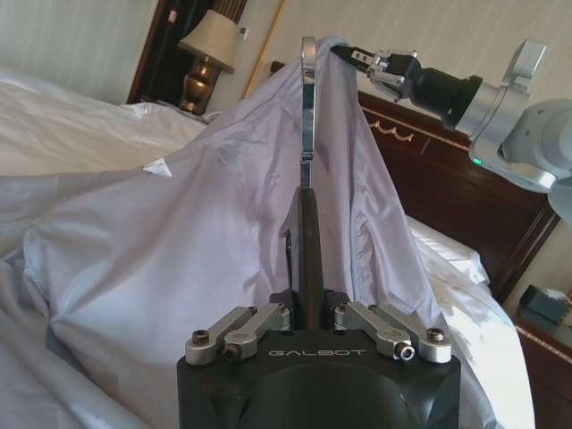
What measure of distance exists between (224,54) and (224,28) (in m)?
0.173

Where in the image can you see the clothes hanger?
(308, 107)

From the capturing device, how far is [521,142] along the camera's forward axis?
1.324ft

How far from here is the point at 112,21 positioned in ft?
10.600

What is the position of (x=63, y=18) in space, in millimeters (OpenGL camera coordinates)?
(-1901, 1706, -2961)

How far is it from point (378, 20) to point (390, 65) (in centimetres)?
203.5

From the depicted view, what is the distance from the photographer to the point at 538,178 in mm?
401

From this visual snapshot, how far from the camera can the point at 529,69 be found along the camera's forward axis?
0.407 m

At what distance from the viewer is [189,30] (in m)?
3.504

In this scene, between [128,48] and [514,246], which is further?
[128,48]

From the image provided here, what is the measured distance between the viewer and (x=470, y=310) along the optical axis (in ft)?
2.752

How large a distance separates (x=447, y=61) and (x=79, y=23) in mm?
3055

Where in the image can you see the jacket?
(179,259)

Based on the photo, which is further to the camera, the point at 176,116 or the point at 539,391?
the point at 176,116

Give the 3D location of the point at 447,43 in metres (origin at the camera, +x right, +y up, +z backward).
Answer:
(0.878, 0.969, -1.924)

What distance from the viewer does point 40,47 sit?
2943 millimetres

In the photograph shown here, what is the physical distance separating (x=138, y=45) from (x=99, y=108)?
255.8 cm

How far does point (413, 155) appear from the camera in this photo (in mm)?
1957

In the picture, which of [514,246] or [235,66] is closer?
[514,246]
